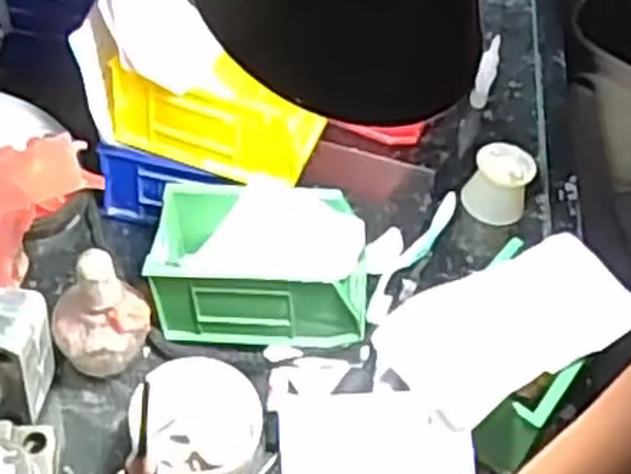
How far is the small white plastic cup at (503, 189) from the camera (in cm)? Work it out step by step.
Edges: (512, 143), (484, 224)
Actual size ≈ 8.4 cm
Size in pixels = √((512 - 484)² + (224 - 143)²) = 86 px
Focal length ≈ 920 px
Distance = focal length × actual size / size in pixels = 920 × 8.4 / 86 = 89.9 cm
